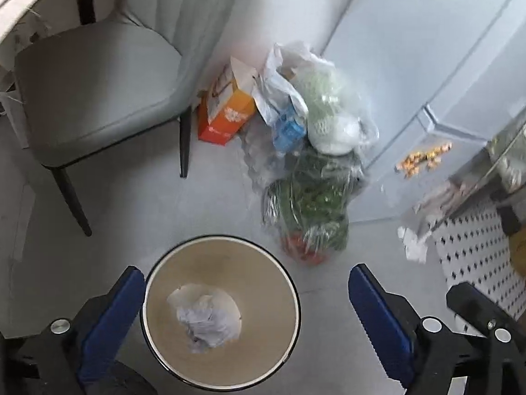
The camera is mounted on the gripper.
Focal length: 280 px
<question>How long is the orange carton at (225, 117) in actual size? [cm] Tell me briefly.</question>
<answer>That's around 32.6 cm.</answer>
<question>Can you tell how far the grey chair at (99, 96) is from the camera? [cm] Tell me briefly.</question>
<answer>That's 48.4 cm.</answer>
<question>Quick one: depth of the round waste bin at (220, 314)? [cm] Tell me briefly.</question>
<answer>Roughly 56.8 cm.</answer>
